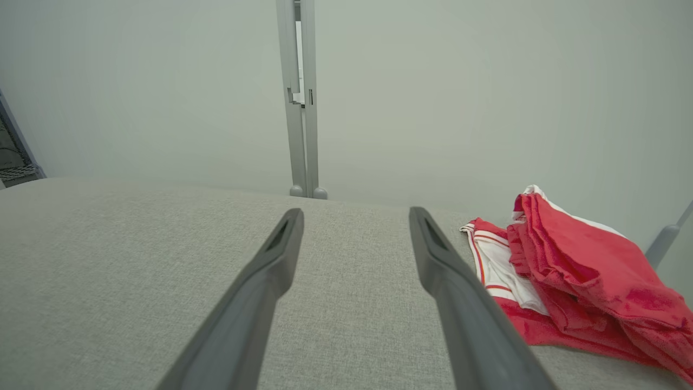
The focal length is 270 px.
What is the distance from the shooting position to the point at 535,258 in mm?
247

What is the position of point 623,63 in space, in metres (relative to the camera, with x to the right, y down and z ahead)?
(0.557, -0.263, 0.507)

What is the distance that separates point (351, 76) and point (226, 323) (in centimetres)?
62.1

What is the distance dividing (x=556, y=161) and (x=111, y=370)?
0.82m

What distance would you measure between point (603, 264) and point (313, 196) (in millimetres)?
634

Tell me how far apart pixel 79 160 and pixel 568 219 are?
1295 millimetres

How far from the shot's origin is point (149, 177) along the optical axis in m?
0.85

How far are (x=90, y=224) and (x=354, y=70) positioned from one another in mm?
545

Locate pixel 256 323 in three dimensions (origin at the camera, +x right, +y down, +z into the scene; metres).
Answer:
(-0.022, 0.032, 0.065)

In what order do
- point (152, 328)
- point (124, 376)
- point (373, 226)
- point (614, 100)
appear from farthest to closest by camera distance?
point (614, 100) > point (373, 226) > point (152, 328) > point (124, 376)

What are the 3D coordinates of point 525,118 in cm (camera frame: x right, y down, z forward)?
(39.6, -16.6, 58.5)

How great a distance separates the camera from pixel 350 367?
0.675ft

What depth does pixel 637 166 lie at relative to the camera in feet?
1.93

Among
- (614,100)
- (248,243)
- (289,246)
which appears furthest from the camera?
(614,100)

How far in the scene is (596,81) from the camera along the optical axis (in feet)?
1.74

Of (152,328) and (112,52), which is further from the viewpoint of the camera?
(112,52)

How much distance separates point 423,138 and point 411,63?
0.558 feet

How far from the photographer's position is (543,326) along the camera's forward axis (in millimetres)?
227

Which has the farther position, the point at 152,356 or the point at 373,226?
the point at 373,226

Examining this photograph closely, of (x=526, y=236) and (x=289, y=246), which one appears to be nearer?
(x=289, y=246)

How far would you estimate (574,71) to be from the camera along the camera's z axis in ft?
1.74

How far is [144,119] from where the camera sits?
754mm

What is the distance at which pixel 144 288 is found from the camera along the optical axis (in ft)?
0.86
